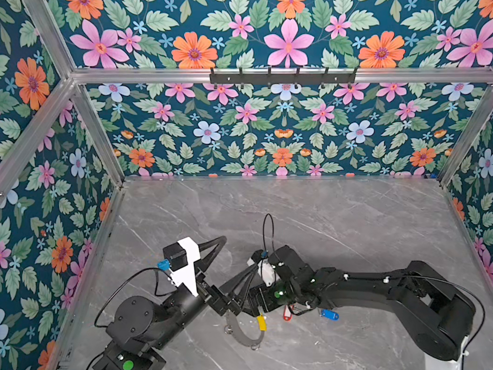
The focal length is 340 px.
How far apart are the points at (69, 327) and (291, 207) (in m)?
0.74
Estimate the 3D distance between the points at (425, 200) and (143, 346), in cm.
101.4
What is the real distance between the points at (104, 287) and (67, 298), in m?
0.11
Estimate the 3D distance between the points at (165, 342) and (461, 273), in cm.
87.2
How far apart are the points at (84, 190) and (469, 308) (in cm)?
106.2
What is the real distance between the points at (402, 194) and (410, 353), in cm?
54.6
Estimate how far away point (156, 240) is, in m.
1.07
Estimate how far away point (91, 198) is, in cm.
111.2
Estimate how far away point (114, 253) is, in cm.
103.6
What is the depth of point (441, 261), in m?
1.02
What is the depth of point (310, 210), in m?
1.15
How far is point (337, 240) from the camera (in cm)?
106.2
